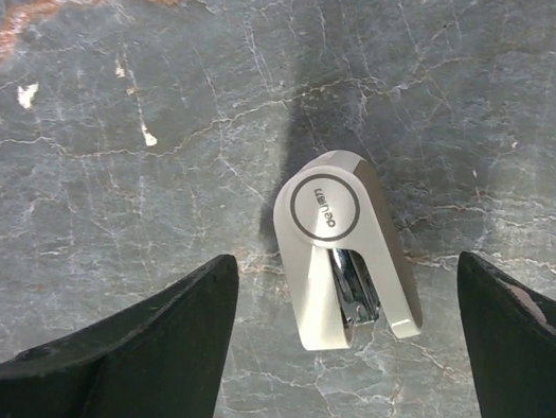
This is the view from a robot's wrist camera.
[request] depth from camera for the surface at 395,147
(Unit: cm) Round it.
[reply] I'd say 15 centimeters.
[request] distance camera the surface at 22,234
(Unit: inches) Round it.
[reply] That's 8 inches.
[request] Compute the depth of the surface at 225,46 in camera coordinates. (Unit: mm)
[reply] I'd estimate 157 millimeters.
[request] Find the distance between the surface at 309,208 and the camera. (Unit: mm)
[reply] It's 136 millimeters away.
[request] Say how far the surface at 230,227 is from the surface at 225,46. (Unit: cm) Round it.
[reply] Roughly 6 centimeters.
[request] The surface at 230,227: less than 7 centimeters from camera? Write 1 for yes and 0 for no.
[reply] 0
